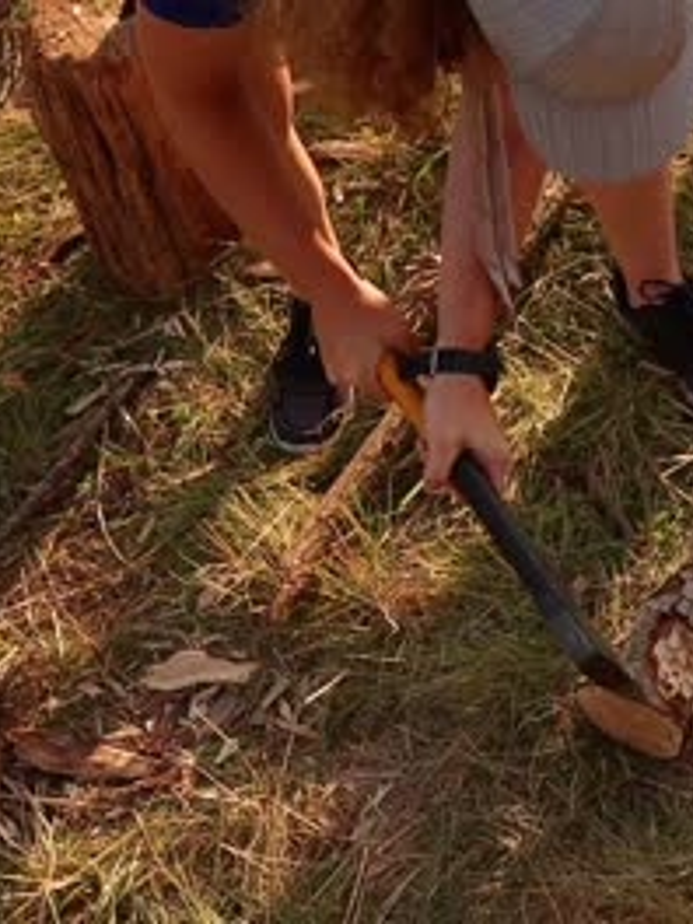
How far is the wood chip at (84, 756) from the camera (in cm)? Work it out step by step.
Opposite edges: (9, 745), (162, 770)
True size ≈ 24.5 cm
Size in pixels = sqrt((162 - 9)^2 + (770 - 745)^2) = 155 px
Focal length ≈ 1680 px
Distance = focal length * true size / size in pixels = 1680 * 24.5 / 155 = 265.5 cm
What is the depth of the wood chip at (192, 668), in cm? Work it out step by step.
Opposite edges: (140, 680), (258, 665)
True size ≈ 19.4 cm
Size in pixels = sqrt((258 - 140)^2 + (680 - 665)^2) = 119 px
Distance = focal length * true size / size in pixels = 1680 * 19.4 / 119 = 273.9 cm
